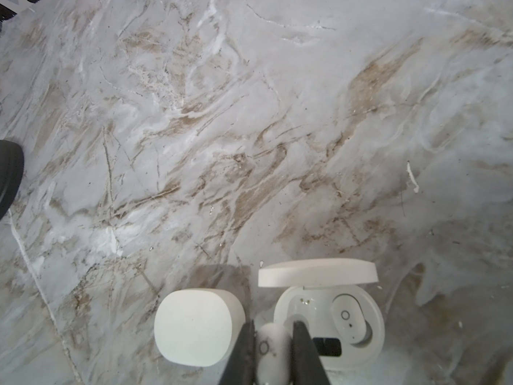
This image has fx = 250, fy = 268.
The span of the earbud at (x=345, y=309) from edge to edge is 15mm.
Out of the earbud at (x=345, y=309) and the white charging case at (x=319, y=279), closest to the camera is the white charging case.
